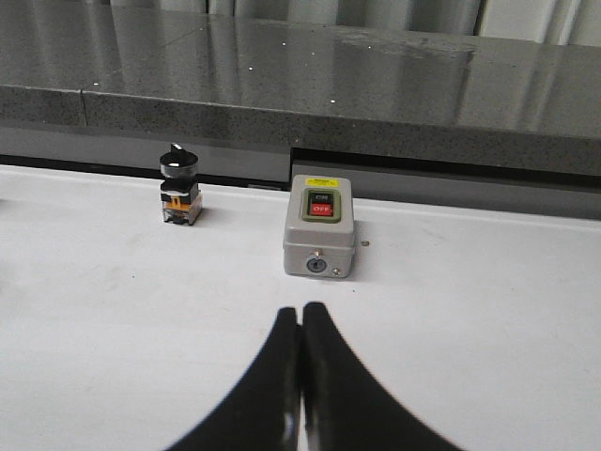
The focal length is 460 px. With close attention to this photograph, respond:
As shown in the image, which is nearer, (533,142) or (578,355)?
(578,355)

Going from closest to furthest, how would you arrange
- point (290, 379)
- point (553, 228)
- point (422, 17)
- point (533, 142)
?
1. point (290, 379)
2. point (533, 142)
3. point (553, 228)
4. point (422, 17)

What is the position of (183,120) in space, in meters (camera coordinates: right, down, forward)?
(-0.119, -0.098, 0.484)

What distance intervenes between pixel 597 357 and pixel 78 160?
53.9 cm

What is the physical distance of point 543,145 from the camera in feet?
1.502

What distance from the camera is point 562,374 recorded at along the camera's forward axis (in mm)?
320

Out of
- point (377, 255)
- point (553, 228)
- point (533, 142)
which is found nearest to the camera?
point (377, 255)

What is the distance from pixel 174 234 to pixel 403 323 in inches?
8.79

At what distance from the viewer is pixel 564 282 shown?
41.1 cm

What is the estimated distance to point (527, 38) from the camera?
997mm

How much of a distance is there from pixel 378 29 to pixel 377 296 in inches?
30.01

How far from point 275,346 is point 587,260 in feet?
1.475

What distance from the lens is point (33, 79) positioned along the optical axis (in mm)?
507

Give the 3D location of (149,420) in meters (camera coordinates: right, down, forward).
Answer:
(-0.086, 0.119, 0.270)

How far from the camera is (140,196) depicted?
0.493 m

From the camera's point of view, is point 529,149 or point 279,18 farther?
point 279,18

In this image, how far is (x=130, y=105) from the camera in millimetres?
482

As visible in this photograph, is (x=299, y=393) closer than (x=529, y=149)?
Yes

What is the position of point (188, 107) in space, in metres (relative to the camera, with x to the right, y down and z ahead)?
(-0.112, -0.110, 0.477)

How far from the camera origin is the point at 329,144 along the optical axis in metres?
0.481

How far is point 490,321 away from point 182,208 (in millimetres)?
285

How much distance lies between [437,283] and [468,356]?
81 mm

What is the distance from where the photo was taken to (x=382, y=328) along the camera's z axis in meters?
0.347
